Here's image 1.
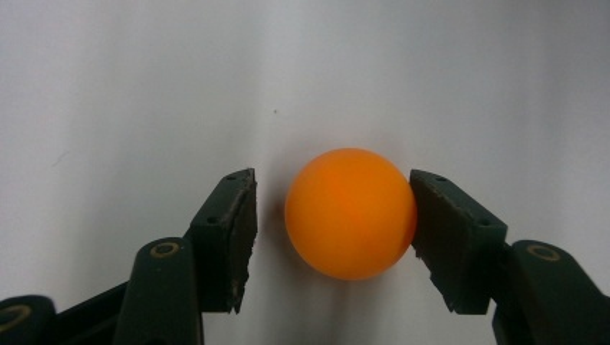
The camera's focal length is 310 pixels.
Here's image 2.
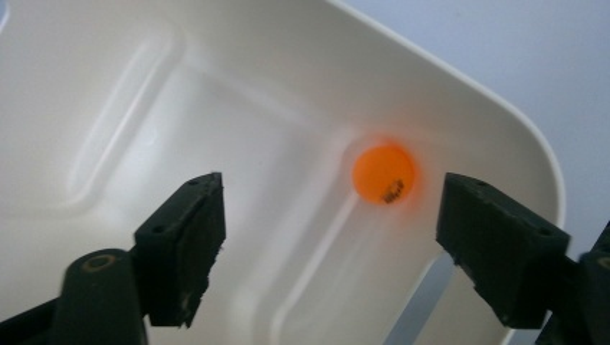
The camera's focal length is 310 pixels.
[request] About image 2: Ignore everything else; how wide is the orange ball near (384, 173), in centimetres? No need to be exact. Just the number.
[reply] 4
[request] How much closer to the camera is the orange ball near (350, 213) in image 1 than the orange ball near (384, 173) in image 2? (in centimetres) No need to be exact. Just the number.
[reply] 14
